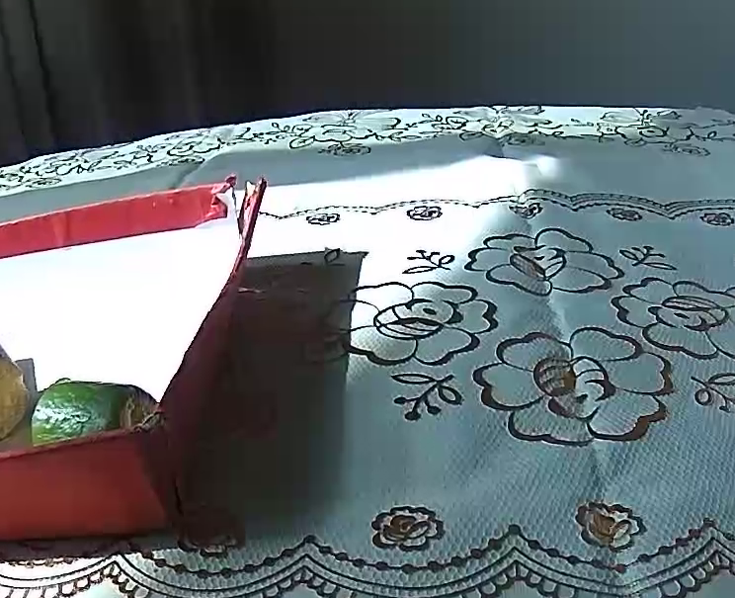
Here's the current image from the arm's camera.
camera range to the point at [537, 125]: 539 mm.
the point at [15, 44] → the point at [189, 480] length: 857 mm.
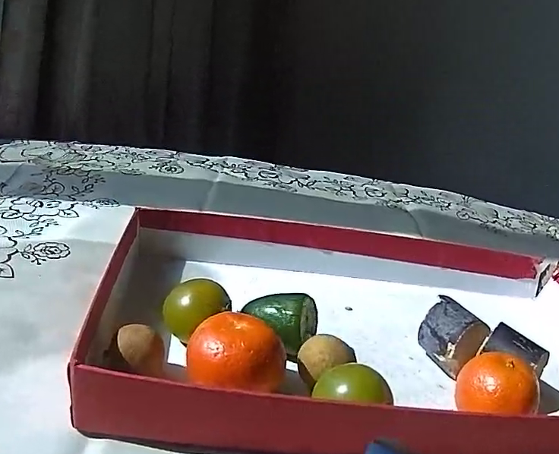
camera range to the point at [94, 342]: 238 mm.
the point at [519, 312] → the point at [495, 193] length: 989 mm.
